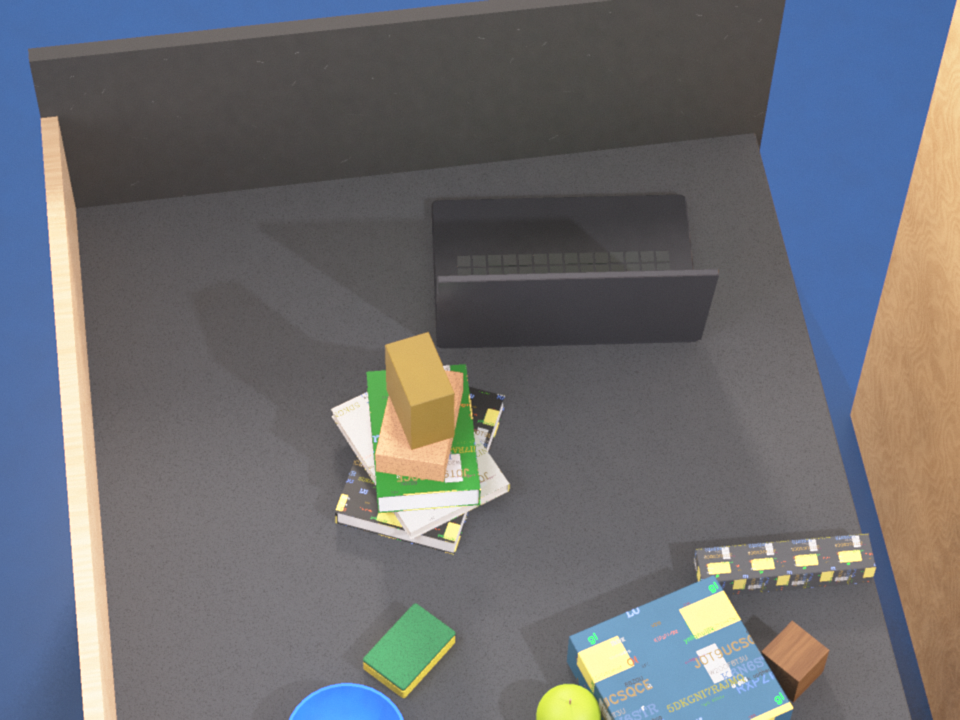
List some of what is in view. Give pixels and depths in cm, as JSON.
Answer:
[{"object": "laptop", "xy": [567, 249], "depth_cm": 317.2}, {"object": "box", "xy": [787, 564], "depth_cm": 290.3}]

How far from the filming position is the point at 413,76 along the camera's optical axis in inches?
121.81

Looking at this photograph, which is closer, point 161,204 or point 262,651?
point 262,651

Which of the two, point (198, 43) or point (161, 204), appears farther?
point (161, 204)

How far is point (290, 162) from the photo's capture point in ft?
10.492

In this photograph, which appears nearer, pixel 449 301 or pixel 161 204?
pixel 449 301

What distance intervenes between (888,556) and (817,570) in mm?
966

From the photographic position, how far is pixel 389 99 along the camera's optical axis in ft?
10.248

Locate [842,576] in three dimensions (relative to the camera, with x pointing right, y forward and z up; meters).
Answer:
(0.414, 2.913, -0.247)

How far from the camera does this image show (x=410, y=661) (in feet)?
9.327

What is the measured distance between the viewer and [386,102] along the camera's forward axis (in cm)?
312.8

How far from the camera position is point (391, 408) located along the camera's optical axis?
291.5 centimetres

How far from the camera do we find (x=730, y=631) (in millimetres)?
2827

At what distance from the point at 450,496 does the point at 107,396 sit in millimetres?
452

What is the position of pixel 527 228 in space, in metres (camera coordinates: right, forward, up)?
(0.059, 3.189, 0.165)

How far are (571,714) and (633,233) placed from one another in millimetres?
693

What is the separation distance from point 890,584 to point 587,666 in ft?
3.685

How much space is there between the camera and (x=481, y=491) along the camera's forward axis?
9.657ft
